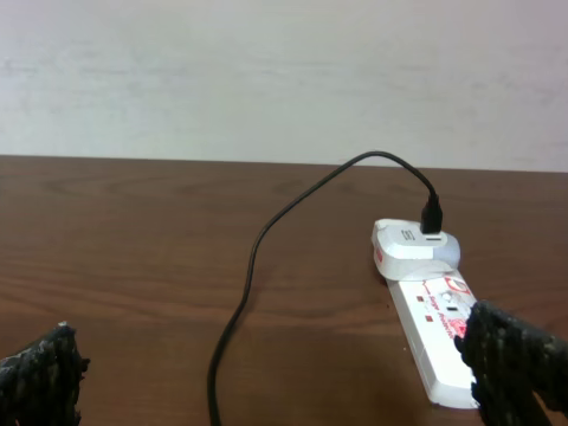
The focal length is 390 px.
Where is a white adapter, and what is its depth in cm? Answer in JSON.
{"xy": [418, 258], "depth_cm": 32.1}
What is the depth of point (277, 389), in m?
0.270
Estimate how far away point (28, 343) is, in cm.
30.5
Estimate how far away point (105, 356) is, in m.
0.295
